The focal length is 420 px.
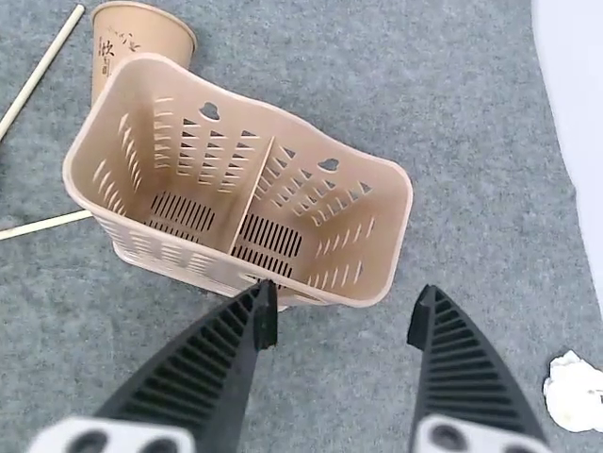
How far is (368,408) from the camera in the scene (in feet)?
1.130

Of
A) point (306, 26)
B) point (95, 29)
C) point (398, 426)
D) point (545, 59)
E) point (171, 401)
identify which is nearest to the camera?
point (171, 401)

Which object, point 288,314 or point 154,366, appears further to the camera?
point 288,314

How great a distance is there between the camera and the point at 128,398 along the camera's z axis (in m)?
0.084

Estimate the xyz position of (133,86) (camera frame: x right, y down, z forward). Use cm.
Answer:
(-8.2, -6.5, 19.6)

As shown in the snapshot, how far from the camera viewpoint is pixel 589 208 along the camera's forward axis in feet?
1.515

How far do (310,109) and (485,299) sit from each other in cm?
24.2

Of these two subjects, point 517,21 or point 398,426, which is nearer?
point 398,426

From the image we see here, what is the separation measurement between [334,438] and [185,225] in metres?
0.200

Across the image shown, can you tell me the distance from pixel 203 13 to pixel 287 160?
216 millimetres

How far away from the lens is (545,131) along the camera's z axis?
18.93 inches

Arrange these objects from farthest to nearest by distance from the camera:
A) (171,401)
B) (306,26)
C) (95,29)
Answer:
(306,26) > (95,29) > (171,401)

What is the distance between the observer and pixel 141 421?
0.079 meters

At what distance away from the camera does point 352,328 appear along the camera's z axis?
0.354m

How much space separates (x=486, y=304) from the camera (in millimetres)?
404

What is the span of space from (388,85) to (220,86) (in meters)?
0.167

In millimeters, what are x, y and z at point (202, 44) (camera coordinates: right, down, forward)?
(-94, -157, 369)

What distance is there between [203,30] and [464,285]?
32.9cm

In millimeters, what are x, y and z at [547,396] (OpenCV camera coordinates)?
(221, 158, 398)

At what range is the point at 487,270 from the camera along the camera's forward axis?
412 millimetres

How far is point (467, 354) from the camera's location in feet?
0.320

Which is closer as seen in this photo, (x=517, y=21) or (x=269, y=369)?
(x=269, y=369)

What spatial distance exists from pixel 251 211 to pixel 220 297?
0.230 ft
